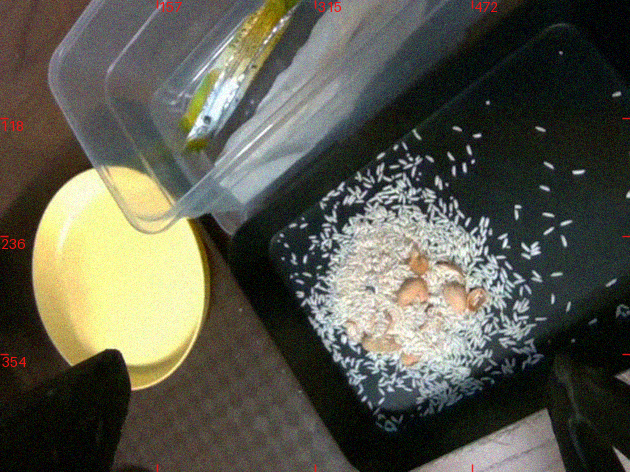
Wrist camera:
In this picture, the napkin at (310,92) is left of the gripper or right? left
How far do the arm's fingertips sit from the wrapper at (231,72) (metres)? roughly 0.246 m
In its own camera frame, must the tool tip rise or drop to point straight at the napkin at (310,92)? up
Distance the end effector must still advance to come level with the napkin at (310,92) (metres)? roughly 0.162 m
